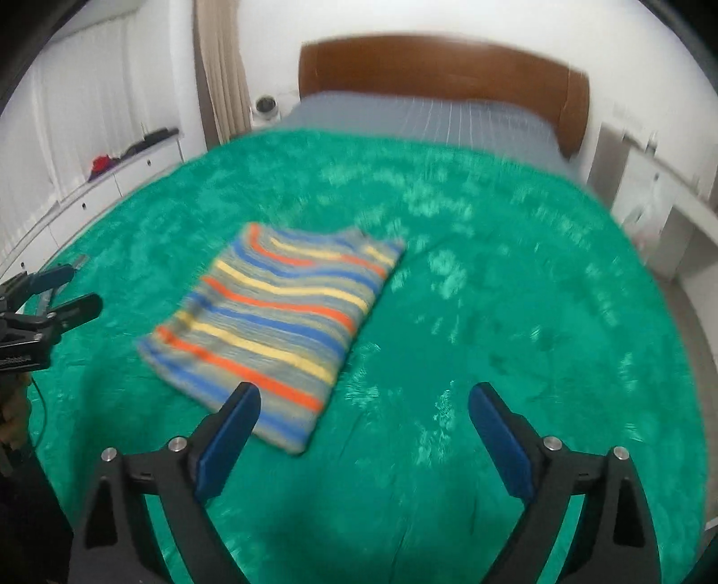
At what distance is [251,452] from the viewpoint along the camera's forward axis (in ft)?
0.559

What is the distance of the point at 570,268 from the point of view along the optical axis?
313mm

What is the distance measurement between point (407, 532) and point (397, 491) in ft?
0.103

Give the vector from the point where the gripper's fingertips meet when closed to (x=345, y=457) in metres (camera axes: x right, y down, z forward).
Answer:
(-0.013, 0.067, 0.043)

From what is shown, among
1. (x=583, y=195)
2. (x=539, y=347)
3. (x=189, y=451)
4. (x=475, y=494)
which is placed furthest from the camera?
(x=583, y=195)

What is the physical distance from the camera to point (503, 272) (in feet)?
1.007

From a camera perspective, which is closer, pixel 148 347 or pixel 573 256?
pixel 148 347

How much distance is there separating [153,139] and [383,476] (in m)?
2.322

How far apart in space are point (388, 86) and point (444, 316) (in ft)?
5.211

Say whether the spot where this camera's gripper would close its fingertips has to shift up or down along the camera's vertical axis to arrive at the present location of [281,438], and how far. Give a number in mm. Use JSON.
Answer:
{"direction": "down", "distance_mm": 52}

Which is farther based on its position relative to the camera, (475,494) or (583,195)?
(583,195)

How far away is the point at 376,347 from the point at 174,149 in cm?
227.8

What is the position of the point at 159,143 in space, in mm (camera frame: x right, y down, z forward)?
(-1497, -1211, 1333)

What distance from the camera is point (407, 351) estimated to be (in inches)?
9.19

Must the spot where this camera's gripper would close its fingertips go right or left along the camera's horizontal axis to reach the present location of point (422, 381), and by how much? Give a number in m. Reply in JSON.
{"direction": "right", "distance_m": 0.046}

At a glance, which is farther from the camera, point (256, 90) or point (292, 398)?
point (256, 90)

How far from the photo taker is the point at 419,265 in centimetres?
31.3

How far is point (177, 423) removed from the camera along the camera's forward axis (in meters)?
0.179

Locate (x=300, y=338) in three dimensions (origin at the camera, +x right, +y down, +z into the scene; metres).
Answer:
(-0.050, 0.024, 0.218)

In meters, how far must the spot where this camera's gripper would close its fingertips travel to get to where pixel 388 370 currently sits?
0.095

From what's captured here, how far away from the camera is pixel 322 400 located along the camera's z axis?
191 mm

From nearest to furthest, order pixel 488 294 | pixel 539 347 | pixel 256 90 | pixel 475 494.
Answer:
pixel 475 494, pixel 539 347, pixel 488 294, pixel 256 90

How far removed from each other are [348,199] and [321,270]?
21.2cm

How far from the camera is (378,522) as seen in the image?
0.459 ft

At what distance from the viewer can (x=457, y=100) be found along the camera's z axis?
1.113 metres

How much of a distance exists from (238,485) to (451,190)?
1.793ft

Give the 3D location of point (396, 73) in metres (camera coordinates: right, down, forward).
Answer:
(0.189, -1.338, 1.144)
